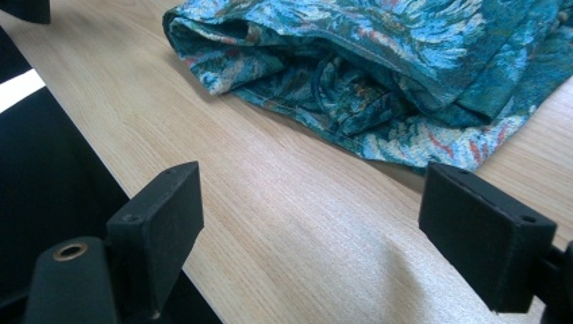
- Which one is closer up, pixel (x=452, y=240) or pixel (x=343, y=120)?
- Pixel (x=452, y=240)
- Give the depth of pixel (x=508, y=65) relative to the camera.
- 5.9 inches
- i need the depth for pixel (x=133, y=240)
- 2.3 inches
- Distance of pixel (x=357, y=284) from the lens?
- 4.5 inches
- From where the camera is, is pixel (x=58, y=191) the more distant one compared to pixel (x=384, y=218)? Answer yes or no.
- Yes
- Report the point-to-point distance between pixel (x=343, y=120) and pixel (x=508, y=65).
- 3.5 inches
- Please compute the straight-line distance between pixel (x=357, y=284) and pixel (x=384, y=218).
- 1.2 inches
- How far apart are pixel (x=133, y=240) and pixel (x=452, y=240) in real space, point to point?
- 3.1 inches
